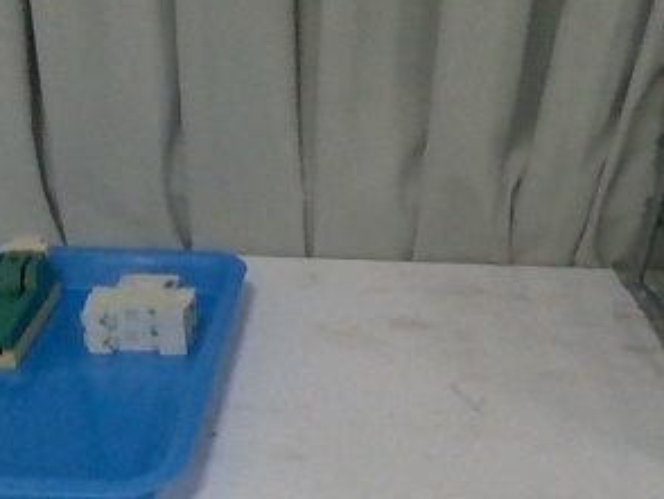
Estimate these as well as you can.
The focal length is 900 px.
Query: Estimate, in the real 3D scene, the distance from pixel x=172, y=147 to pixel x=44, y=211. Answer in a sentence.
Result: I'd say 13.3 centimeters.
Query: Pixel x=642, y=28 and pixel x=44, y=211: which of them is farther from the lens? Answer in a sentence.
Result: Pixel x=44, y=211 is the farther one.
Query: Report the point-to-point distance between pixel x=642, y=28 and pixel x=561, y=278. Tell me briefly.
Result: Around 21.5 centimeters, point to point.
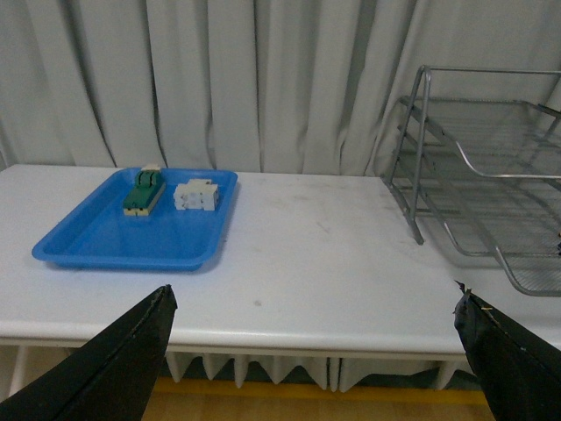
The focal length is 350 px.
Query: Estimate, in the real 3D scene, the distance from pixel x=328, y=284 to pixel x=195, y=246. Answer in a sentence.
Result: I'd say 22.0 centimeters.
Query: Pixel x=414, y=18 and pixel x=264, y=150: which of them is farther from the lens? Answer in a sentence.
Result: Pixel x=264, y=150 is the farther one.
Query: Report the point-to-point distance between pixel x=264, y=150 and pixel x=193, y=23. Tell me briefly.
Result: Around 27.9 centimeters, point to point.
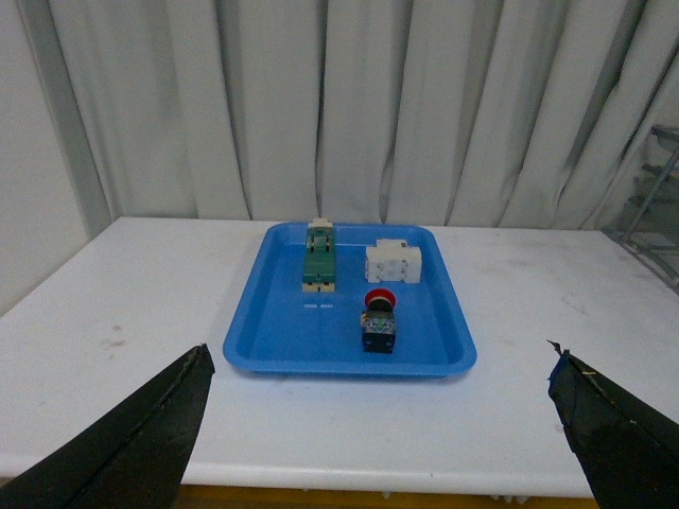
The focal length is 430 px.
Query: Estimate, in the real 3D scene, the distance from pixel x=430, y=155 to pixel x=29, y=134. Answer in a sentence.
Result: I'd say 56.8 centimeters.
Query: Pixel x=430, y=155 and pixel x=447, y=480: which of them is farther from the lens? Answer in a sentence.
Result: Pixel x=430, y=155 is the farther one.
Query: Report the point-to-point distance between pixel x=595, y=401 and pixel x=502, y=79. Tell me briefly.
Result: Around 62.0 centimeters, point to point.
